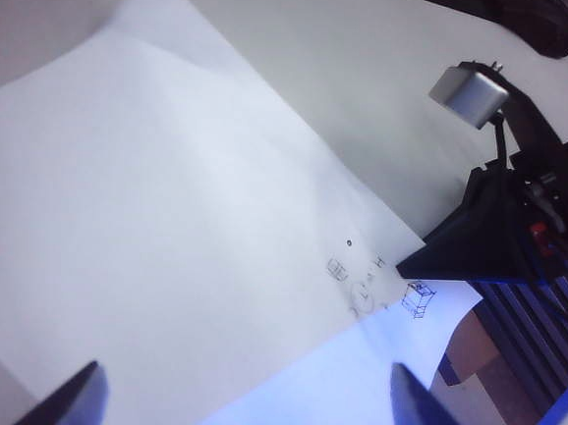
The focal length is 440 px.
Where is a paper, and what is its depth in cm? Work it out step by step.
Pixel: (161, 218)
Edges: (40, 397), (312, 130)
Size in the image = sqrt((312 - 40)**2 + (397 - 130)**2) = 381 px
True size ~ 22.2 cm
Distance = focal length * true size / size in the image = 440 * 22.2 / 381 = 25.6 cm
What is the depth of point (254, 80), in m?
0.325
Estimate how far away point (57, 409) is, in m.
0.077
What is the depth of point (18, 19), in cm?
27.3
